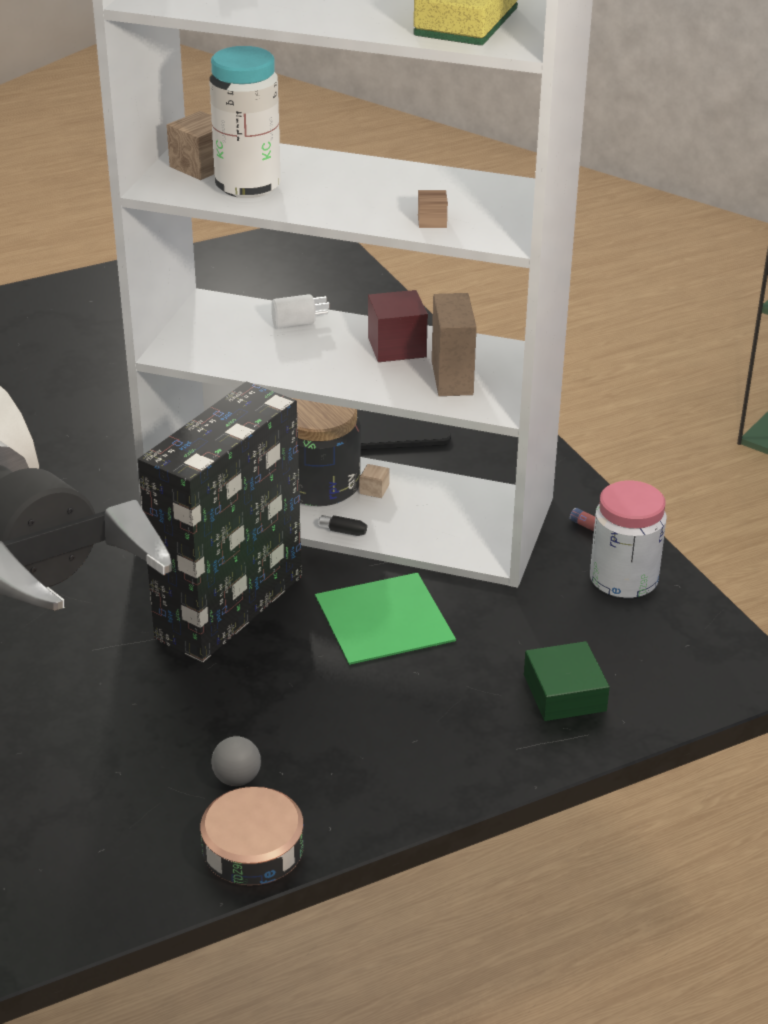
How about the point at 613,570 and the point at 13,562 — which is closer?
the point at 13,562

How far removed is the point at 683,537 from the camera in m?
3.25

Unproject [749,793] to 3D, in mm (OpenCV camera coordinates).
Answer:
(574, 442, 2713)

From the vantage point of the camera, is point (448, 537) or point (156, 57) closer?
point (156, 57)

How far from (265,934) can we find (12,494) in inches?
52.27

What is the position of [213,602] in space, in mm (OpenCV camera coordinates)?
(-160, 85, 1618)

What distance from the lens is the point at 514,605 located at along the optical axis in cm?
171.2

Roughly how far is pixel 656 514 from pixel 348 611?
314 millimetres

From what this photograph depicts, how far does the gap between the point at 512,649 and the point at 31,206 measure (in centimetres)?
299.3

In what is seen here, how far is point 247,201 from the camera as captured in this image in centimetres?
160.5

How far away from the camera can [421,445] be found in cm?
193.3

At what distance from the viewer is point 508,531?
1794 millimetres

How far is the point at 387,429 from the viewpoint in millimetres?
1948

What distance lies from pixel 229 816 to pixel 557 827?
1.30 metres

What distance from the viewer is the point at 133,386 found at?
173.3cm

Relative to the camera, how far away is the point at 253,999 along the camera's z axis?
7.840 feet

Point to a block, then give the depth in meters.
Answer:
(432,208), 1.553 meters

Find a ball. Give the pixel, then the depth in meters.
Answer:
[236, 761], 1.483 meters

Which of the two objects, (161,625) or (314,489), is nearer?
(161,625)
